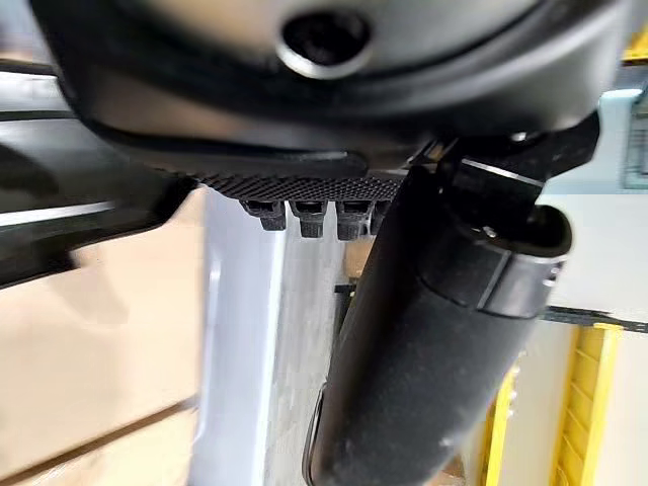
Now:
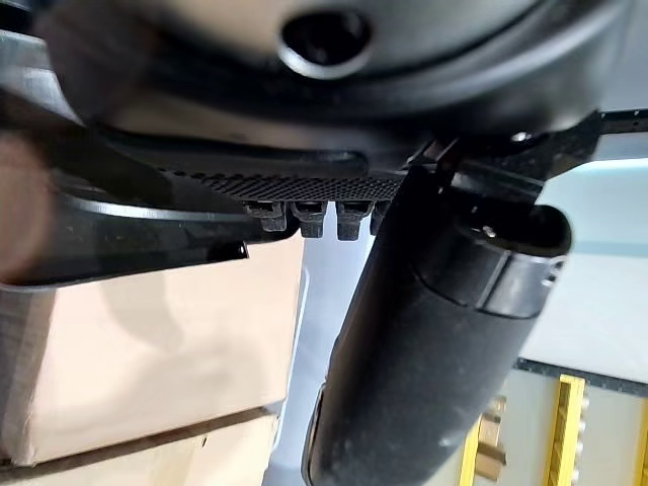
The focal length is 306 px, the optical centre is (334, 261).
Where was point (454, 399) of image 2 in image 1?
on the gripper
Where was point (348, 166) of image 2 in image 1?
on the gripper
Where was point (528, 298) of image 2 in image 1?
on the gripper
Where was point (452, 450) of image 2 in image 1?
on the gripper
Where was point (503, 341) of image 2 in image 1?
on the gripper
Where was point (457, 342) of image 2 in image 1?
on the gripper
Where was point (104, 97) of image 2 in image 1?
on the gripper
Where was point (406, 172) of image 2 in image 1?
on the gripper
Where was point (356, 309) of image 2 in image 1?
on the gripper
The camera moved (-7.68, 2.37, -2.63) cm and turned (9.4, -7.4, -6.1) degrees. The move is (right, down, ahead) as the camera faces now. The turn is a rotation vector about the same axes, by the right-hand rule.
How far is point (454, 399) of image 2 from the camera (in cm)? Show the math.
Match in image 1: it moves with the camera, so can't triangulate
Depth ≈ 7.8 cm
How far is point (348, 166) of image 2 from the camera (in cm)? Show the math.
Match in image 1: it moves with the camera, so can't triangulate
Depth ≈ 6.8 cm
